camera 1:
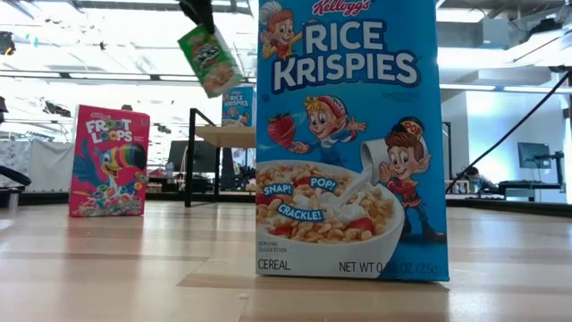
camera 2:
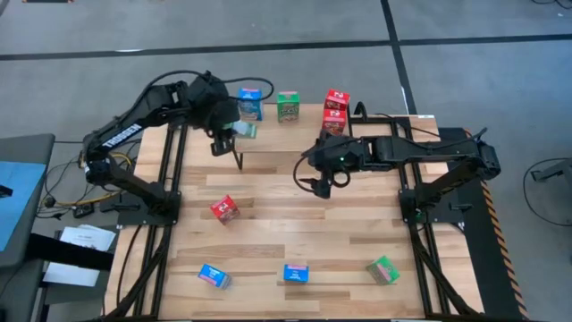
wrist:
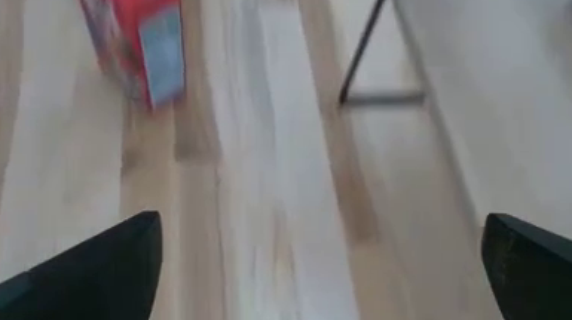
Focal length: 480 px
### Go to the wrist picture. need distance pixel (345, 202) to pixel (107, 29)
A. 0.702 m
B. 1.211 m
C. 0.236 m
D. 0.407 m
C.

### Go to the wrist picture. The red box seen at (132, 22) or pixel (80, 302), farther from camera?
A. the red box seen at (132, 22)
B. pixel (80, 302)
A.

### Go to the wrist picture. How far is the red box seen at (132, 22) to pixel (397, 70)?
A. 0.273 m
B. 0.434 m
A.

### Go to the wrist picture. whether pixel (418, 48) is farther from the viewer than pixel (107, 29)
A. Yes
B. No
B.

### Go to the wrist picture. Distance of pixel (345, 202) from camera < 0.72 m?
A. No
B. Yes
B.

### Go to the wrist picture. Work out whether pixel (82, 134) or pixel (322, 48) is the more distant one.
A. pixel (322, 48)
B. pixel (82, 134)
A.

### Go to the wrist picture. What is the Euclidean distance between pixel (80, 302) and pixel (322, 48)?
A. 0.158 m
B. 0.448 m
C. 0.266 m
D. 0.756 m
B.

